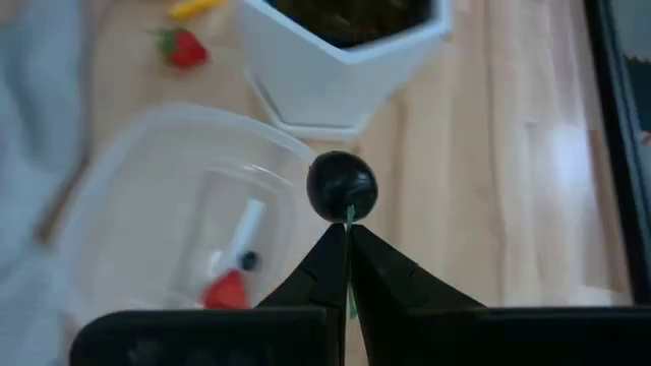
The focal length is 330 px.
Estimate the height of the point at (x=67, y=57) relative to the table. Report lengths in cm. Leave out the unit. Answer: 1.9
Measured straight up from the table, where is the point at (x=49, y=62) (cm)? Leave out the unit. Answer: 2.3
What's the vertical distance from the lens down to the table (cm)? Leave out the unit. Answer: 28.3
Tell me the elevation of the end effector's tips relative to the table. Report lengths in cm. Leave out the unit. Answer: 17.6
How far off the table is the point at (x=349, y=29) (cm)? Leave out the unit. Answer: 11.9
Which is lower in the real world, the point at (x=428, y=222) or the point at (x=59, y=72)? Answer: point at (x=428, y=222)
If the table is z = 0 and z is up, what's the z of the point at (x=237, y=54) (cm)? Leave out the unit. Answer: 0.0
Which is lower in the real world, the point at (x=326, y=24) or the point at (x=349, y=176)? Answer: point at (x=326, y=24)
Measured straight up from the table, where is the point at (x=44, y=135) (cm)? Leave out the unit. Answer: 3.1
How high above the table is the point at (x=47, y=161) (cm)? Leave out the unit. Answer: 3.5
